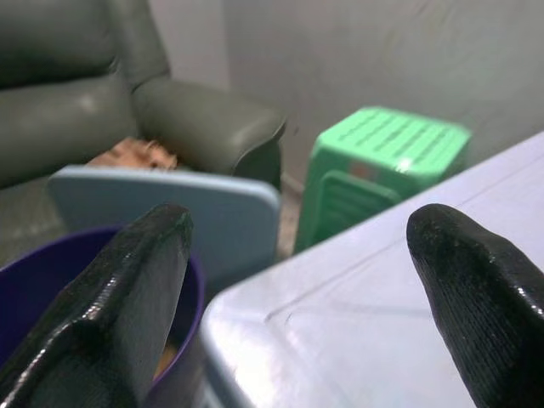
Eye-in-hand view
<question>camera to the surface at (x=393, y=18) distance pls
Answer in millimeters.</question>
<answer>Its depth is about 852 mm.</answer>
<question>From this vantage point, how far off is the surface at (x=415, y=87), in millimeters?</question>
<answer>Around 866 mm.</answer>
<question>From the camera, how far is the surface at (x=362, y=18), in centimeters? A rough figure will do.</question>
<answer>I'd say 91 cm.</answer>
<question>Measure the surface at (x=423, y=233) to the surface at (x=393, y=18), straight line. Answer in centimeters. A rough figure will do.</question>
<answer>I'd say 93 cm.</answer>
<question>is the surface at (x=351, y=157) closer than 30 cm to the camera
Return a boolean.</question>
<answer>False</answer>
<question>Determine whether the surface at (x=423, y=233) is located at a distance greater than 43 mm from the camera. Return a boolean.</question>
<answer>True</answer>
